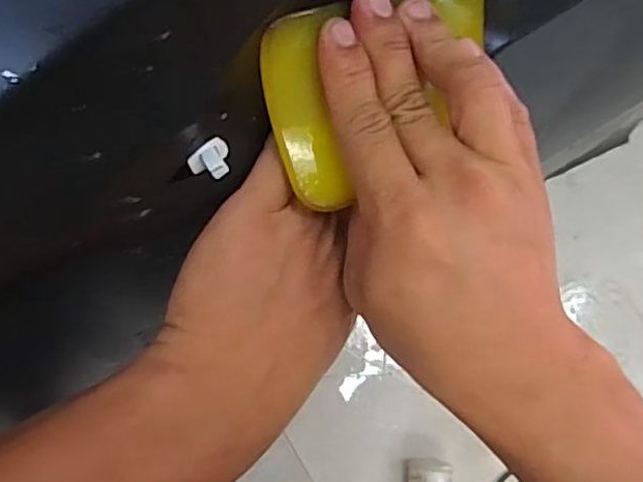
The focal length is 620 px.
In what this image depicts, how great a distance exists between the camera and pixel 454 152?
223 millimetres

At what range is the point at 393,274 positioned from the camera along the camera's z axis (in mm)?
216

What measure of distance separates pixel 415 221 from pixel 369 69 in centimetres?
6.2

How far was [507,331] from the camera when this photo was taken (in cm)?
21.8

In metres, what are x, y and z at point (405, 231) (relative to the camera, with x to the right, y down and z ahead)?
(0.028, -0.003, 0.209)

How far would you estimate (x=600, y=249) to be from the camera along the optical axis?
4.625 ft

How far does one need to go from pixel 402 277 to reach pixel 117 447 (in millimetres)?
113

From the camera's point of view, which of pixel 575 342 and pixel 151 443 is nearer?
pixel 151 443

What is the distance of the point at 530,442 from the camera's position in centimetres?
22.5

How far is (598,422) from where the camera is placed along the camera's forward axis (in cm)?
22.7

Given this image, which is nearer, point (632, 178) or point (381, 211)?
point (381, 211)

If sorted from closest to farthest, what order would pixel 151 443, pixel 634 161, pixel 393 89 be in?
pixel 151 443 → pixel 393 89 → pixel 634 161

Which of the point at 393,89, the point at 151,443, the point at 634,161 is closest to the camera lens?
the point at 151,443

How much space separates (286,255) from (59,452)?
105 millimetres

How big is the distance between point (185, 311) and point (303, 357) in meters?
0.050

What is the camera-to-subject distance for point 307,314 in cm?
24.4

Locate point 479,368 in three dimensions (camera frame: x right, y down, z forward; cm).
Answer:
(5.5, 4.5, 21.9)

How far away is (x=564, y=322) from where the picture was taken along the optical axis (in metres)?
0.238

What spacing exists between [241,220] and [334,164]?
41mm

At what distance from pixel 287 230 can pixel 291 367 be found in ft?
0.177

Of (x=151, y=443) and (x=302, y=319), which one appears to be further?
(x=302, y=319)

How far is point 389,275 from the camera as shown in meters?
0.217

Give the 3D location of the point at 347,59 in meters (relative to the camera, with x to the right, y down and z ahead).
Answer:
(0.009, -0.066, 0.227)
